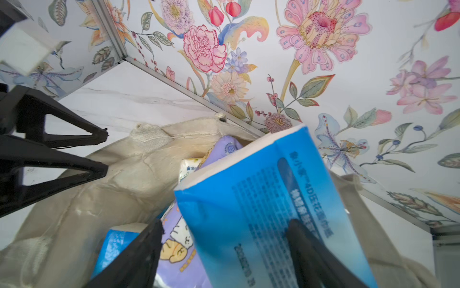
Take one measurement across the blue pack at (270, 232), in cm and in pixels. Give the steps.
Actual size ~ 8.2 cm
Opposite edges: (201, 262), (342, 202)
Size in pixels = sqrt((342 - 201)**2 + (262 - 202)**2) = 153 px
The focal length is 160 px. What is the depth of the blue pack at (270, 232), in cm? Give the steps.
Depth = focal length * actual size / size in pixels = 160 * 8.2 / 153 = 8.6 cm
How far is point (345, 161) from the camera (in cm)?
45.4
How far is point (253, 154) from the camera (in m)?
0.089
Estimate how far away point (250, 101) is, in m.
0.498
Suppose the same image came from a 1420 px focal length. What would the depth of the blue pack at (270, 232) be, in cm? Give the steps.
Depth = focal length * actual size / size in pixels = 1420 * 8.2 / 153 = 76.1 cm
